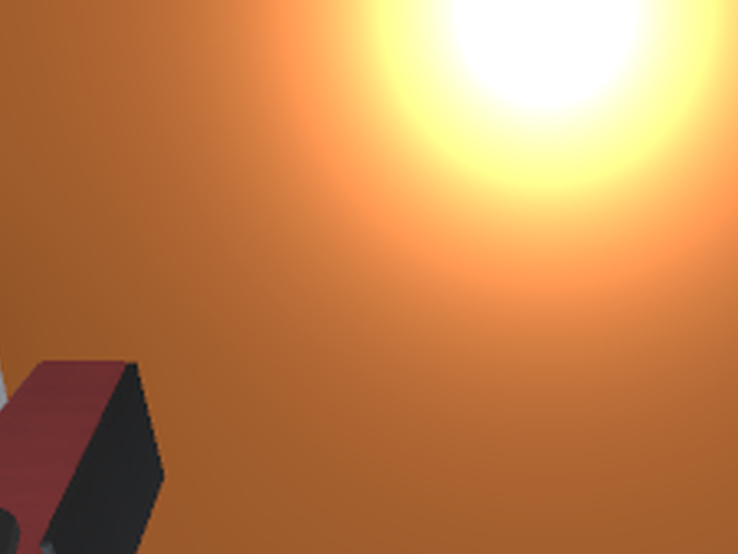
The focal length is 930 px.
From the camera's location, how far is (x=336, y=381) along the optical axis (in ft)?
0.390

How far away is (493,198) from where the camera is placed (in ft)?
0.333

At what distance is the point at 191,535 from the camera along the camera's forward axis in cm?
13.8

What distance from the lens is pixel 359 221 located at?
105mm

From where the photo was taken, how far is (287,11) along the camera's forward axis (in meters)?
0.093

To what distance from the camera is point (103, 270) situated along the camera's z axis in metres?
0.114
